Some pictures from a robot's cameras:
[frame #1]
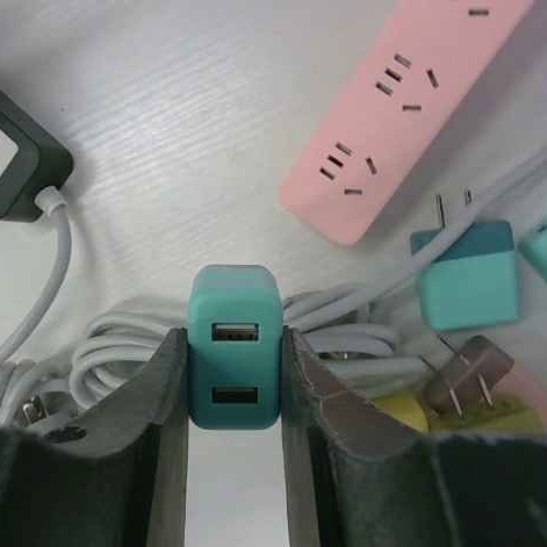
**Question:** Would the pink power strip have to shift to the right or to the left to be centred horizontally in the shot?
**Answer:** Left

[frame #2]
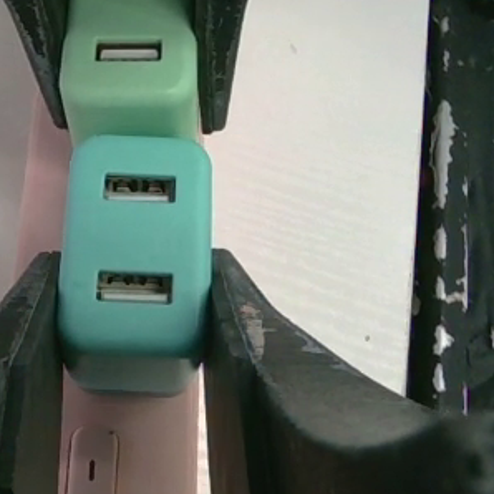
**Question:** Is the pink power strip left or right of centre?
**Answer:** Left

